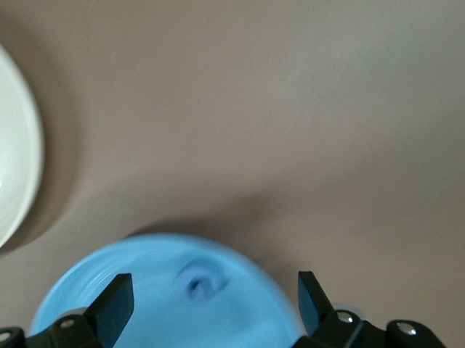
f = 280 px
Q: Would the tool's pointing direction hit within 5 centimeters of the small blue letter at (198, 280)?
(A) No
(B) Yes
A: B
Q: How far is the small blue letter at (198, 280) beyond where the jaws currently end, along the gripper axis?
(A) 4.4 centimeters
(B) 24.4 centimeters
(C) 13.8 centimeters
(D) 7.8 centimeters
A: A
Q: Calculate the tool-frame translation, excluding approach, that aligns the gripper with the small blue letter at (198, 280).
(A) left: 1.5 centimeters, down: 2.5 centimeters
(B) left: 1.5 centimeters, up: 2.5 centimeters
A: A
